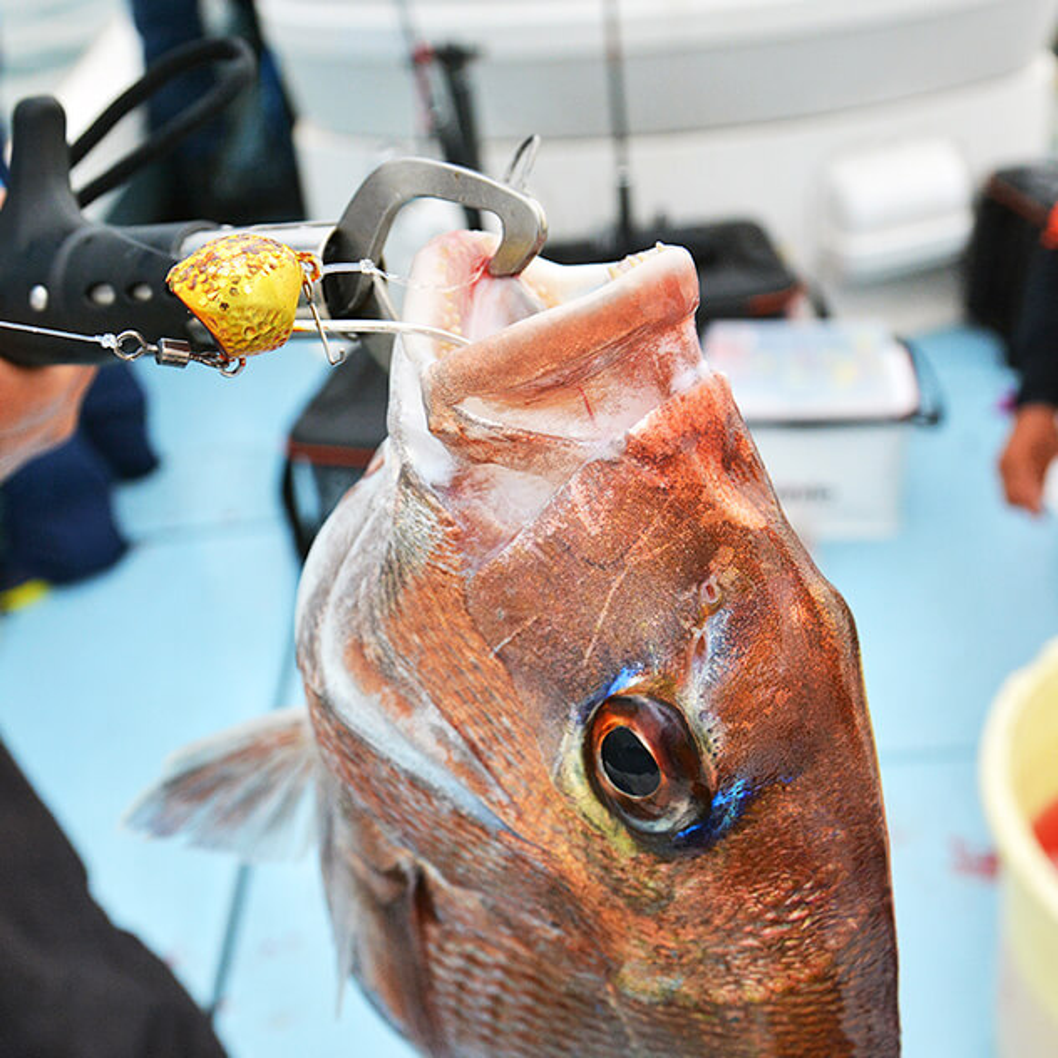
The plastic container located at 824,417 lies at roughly 2.32 m from the camera.
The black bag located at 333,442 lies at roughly 2.19 m from the camera.
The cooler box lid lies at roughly 2.40 m from the camera.
